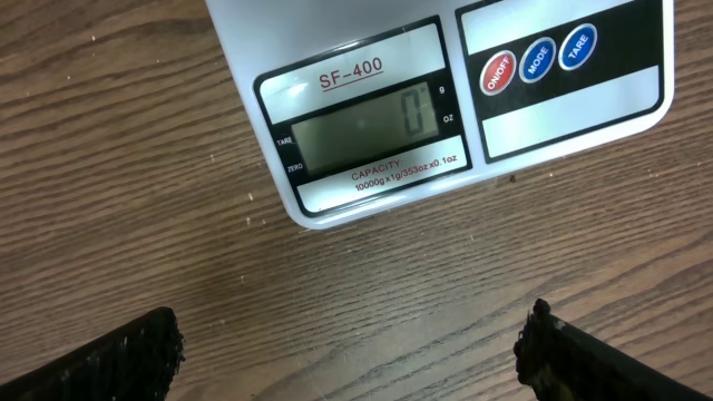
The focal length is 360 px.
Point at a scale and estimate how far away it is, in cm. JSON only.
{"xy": [414, 96], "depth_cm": 13.0}
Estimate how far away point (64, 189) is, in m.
0.16
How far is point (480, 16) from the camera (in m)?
0.12
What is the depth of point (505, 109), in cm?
13.2
